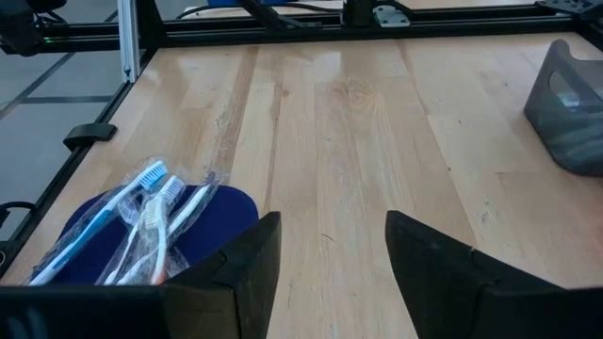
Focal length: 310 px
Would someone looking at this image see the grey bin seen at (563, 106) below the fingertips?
No.
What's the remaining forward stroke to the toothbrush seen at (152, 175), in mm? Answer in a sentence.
To be level with the toothbrush seen at (152, 175), the gripper must still advance 180 mm.
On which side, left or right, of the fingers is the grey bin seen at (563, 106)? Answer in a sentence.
For alignment with the grey bin seen at (563, 106), the direction of travel is right.
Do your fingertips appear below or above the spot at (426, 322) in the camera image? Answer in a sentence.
The fingertips appear above the spot at (426, 322) in the camera image.
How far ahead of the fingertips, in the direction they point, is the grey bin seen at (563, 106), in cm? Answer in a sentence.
The fingertips would draw even with the grey bin seen at (563, 106) after a forward move of 21.5 cm.
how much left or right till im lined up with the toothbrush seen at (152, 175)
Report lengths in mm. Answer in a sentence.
To line the gripper up with the toothbrush seen at (152, 175), it needs to move 158 mm to the left.
